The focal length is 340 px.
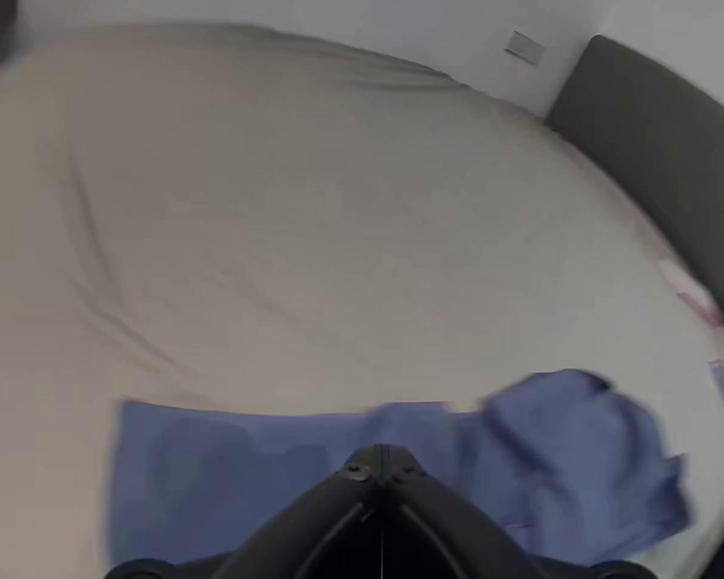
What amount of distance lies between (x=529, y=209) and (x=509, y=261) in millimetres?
187

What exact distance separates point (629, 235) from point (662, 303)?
245mm

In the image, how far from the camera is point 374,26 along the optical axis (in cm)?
98.0

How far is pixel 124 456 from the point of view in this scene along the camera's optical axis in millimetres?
157

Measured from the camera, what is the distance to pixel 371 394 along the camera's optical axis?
0.23 m

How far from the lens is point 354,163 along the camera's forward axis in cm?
44.1

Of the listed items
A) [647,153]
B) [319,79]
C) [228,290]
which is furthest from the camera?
[647,153]

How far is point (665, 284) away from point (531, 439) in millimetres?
641

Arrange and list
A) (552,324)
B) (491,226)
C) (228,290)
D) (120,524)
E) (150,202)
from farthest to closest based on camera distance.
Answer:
(491,226), (552,324), (150,202), (228,290), (120,524)

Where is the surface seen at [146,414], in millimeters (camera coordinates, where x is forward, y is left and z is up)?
(178, 135, -76)

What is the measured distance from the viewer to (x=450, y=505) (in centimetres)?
7.2

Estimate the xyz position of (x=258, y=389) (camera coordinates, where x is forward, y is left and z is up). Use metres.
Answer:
(0.215, 0.069, -0.066)

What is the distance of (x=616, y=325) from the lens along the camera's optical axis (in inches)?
15.04

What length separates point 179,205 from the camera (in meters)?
0.30

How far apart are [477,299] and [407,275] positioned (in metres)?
0.08

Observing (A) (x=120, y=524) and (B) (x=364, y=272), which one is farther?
(B) (x=364, y=272)

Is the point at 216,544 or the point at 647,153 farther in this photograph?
the point at 647,153

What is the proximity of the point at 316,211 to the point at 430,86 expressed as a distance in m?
0.82

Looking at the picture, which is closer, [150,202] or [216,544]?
[216,544]

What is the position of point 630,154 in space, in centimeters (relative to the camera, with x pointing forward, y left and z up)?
(89.6, -93.4, 48.7)

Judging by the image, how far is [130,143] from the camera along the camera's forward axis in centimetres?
34.8

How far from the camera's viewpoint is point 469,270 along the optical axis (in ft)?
1.17

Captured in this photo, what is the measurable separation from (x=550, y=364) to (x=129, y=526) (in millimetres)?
361
